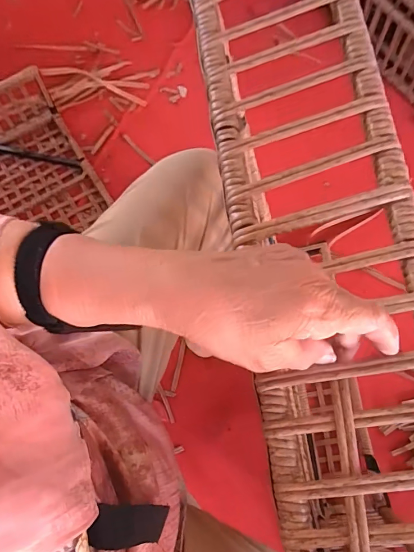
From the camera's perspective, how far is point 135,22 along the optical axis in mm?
1414

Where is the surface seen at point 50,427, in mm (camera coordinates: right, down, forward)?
(-99, 99, 220)

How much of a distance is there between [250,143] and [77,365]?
0.824 feet

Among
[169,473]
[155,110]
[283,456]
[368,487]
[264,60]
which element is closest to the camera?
[368,487]

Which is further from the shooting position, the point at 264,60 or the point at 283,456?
the point at 264,60

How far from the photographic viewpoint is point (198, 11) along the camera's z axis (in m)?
0.45

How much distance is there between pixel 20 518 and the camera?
0.505 feet

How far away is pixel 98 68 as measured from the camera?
134.1 cm

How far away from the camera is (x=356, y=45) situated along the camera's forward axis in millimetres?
374

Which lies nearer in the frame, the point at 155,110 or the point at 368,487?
the point at 368,487

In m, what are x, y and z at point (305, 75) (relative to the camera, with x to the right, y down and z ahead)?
(0.082, -0.149, 0.377)

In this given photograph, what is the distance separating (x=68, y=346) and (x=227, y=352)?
0.23 meters

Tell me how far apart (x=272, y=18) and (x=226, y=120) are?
10.2 centimetres

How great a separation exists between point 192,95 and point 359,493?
49.79 inches

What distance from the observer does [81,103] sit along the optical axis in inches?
49.75

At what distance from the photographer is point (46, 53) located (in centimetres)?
140.4

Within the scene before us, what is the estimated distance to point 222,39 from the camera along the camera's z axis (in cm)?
42.4

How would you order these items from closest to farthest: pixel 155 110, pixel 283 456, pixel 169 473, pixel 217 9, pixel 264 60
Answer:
pixel 283 456 < pixel 169 473 < pixel 264 60 < pixel 217 9 < pixel 155 110

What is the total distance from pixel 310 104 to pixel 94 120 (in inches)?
39.77

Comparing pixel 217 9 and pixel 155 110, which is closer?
pixel 217 9

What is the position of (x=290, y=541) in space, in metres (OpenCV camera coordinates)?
(0.056, 0.180, 0.211)

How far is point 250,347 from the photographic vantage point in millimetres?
220

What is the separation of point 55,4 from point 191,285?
145.6 cm
